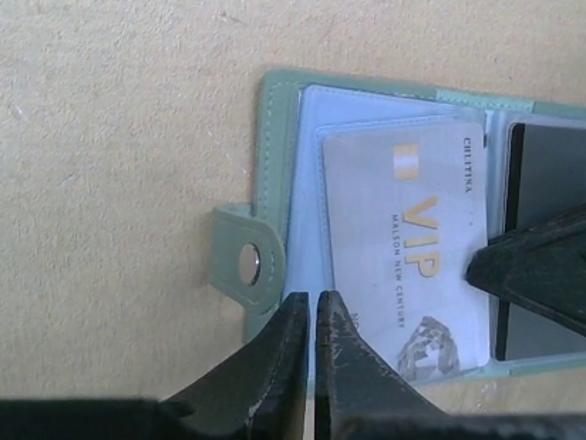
Q: Taking depth into account, what's the distance between the surface at (36, 215) and the surface at (140, 276) in mm? Leave out the unit.
A: 32
Q: distance from camera to the surface at (569, 248) in mm? Leave out the unit.
A: 165
Q: Judge whether the surface at (140, 276) lies more than 80 mm away from the camera. Reply YES or NO.
A: YES
Q: Along the viewing direction, how far away is the surface at (256, 126) in mm? Leave out the unit.
A: 167
Q: Say the depth of the surface at (36, 215). In mm, please. Leave out the unit.
A: 153
Q: Which one is closer to the lens, the surface at (544, 104) or the surface at (150, 363), in this image?
A: surface at (150, 363)
Q: Quick check: how far is the surface at (168, 26) from the surface at (256, 126) in mm? Leave out the unit.
A: 37
Q: Say how far the surface at (569, 248) is from the surface at (544, 104). In mm, please. Leave out the unit.
A: 62
